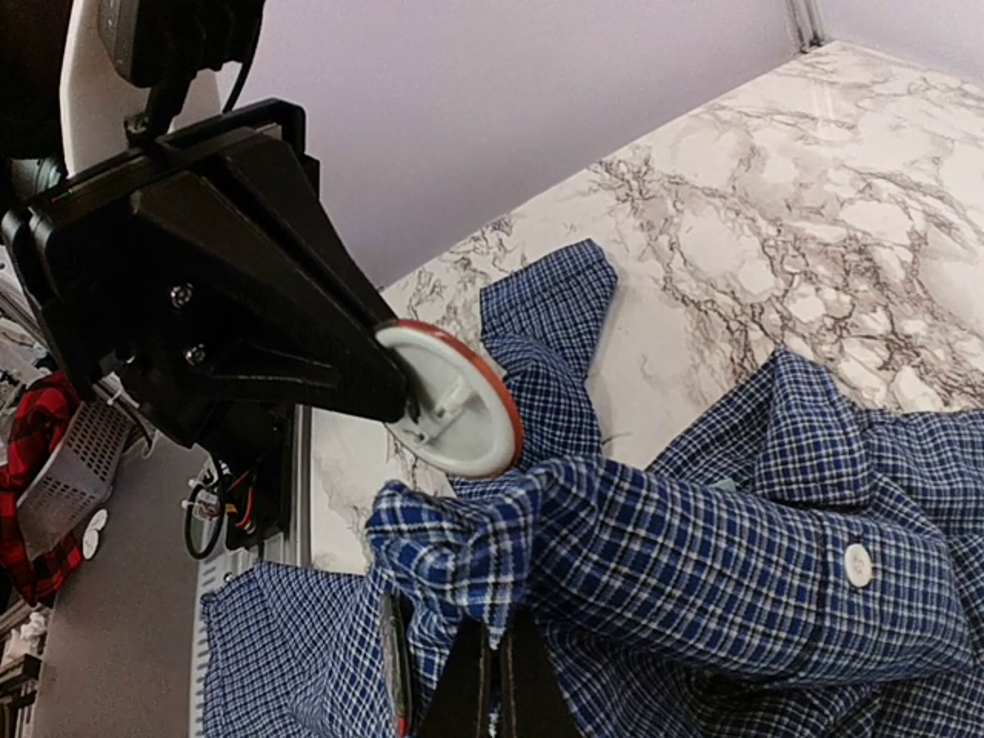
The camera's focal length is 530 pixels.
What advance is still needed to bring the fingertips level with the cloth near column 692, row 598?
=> Approx. 1.3 centimetres.
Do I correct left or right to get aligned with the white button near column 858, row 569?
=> Right.
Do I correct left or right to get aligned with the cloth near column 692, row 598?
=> Right.
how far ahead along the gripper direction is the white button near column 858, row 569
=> Approx. 1.5 centimetres.
